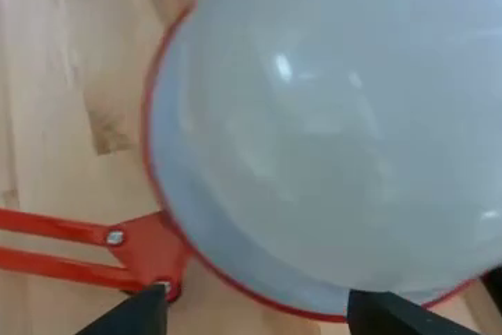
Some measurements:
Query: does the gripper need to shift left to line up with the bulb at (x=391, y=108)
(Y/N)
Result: N.
